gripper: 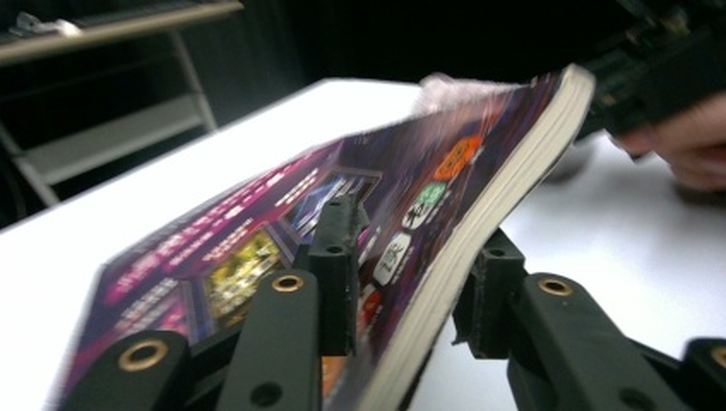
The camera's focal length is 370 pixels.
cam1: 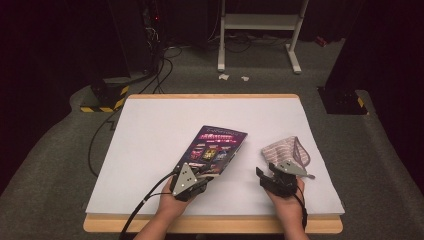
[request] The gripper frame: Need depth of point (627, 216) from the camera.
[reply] approximately 23.9 cm
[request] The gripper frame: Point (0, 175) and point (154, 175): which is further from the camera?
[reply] point (0, 175)
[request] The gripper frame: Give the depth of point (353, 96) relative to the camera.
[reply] approximately 51.7 cm
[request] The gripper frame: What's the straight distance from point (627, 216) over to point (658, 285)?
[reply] approximately 6.0 cm
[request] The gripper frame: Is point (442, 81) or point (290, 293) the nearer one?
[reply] point (290, 293)
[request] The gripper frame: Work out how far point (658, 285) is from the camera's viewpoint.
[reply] approximately 19.2 cm
